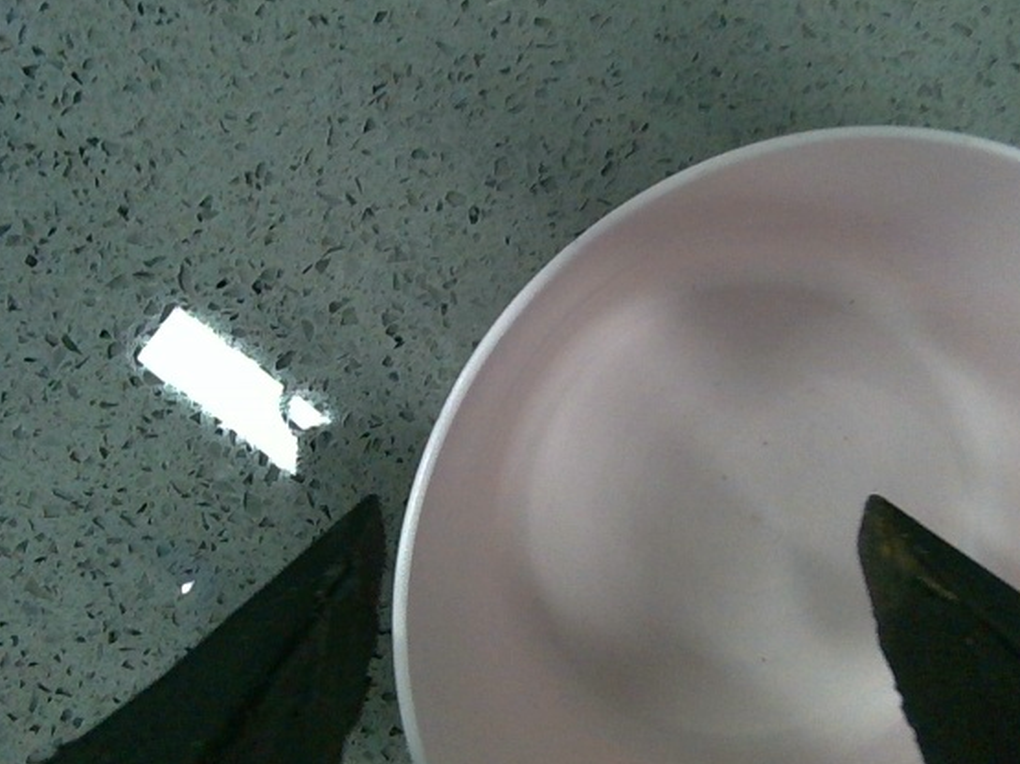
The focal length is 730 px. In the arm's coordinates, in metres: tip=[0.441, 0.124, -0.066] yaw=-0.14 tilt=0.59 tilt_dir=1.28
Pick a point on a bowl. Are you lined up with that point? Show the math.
Bowl: at (510, 327)
Going straight down, the gripper lands at: (575, 486)
Error right in the image ≈ -0.015 m
Error up in the image ≈ 0.024 m
Image right, in the arm's axes = (cos(yaw), sin(yaw)) = (cos(-0.14), sin(-0.14)) = (0.990, -0.140)
Image up, in the arm's axes = (-sin(yaw), cos(yaw)) = (0.140, 0.990)
Move = error right × image right + error up × image up = -0.015 × (0.990, -0.140) + 0.024 × (0.140, 0.990) = (-0.011, 0.026) m
Target = tip + move = (0.441, 0.124) + (-0.011, 0.026) = (0.430, 0.150) m
Length of the move = √((-0.011)² + 0.026²) = 0.028 m
Lined up (within 0.02 m)? 0.028 ≥ 0.02, so no
